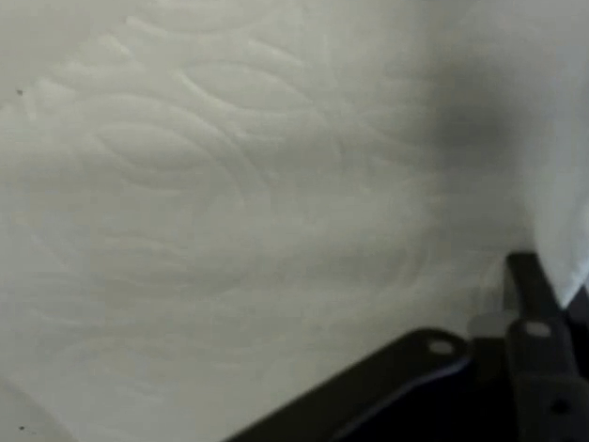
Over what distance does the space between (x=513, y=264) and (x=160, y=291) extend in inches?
3.57

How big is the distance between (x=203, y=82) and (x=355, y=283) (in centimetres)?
6.2

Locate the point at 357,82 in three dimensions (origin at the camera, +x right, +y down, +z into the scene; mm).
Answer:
(14, -29, 147)

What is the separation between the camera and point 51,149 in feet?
0.557

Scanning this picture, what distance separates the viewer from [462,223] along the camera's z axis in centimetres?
16.0

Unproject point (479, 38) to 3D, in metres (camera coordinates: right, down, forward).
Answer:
(0.037, -0.037, 0.136)

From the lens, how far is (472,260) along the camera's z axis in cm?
16.5

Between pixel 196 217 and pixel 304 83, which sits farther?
pixel 196 217

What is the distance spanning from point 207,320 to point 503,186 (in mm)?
87

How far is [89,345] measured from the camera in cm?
20.2

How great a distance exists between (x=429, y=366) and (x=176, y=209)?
0.082 meters

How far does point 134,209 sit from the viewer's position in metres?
0.174

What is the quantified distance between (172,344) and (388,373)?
0.100 m

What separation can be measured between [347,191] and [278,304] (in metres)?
0.040

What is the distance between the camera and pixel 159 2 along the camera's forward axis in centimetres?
14.7

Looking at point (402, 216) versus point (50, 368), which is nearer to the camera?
point (402, 216)

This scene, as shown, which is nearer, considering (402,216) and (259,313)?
(402,216)

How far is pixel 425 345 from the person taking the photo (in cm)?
11.6

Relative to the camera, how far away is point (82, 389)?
21.5 cm

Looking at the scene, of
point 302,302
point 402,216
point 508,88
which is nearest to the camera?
point 508,88

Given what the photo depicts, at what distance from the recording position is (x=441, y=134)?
5.86 inches

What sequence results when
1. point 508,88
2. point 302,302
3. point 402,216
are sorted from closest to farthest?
point 508,88
point 402,216
point 302,302

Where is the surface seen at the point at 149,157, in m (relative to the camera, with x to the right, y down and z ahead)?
(-0.032, -0.014, 0.165)
